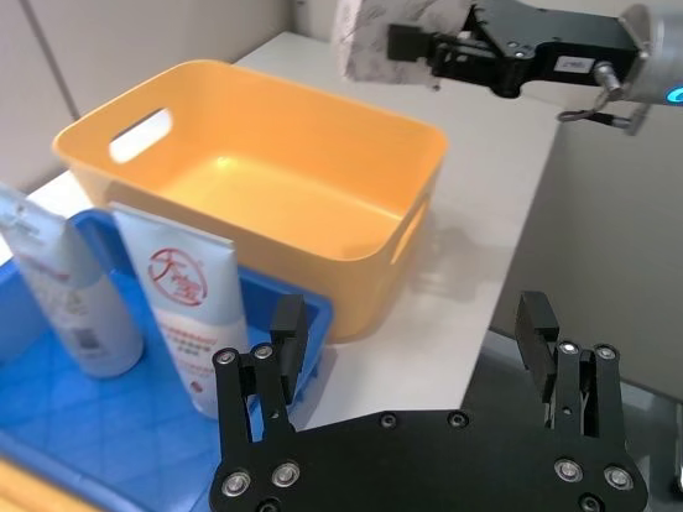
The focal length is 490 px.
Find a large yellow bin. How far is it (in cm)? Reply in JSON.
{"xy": [312, 177], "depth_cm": 57.4}
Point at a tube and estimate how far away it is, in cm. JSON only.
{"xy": [186, 266], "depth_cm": 27.0}
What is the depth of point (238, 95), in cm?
53.4
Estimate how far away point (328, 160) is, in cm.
55.1
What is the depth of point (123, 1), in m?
0.573
